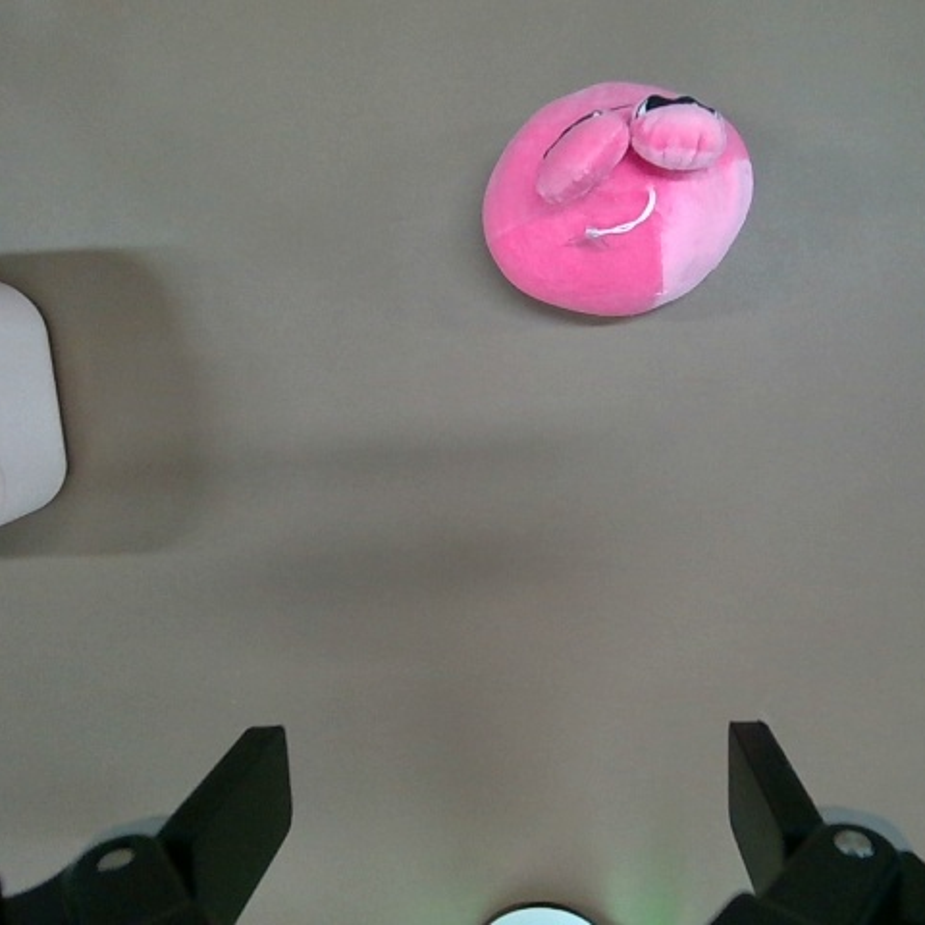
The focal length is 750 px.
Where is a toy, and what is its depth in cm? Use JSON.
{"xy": [621, 191], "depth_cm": 45.1}
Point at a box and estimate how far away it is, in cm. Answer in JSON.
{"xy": [2, 413], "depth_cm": 56.1}
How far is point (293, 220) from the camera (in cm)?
60.3
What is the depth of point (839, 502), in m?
0.63
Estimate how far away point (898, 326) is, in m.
0.60
